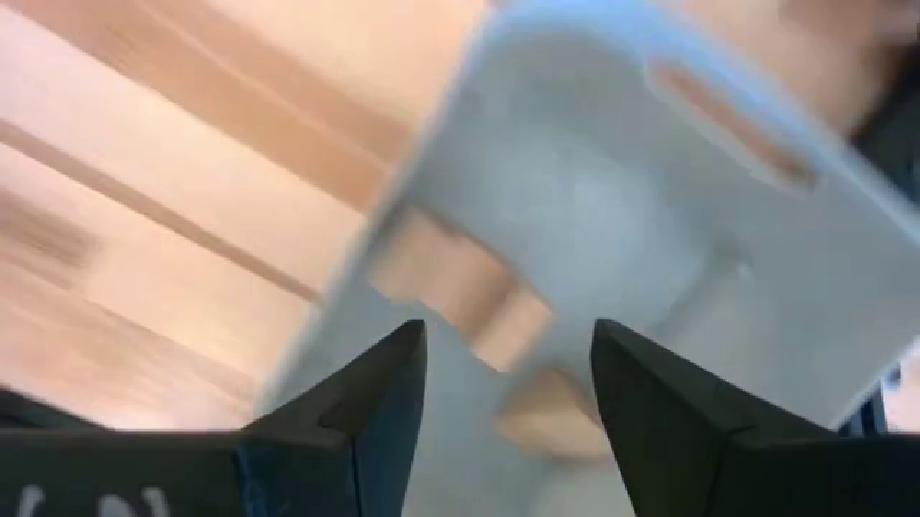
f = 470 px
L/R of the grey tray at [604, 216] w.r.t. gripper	Right.
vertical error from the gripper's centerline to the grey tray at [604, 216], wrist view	0.2 inches up.
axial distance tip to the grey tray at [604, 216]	3.5 inches.
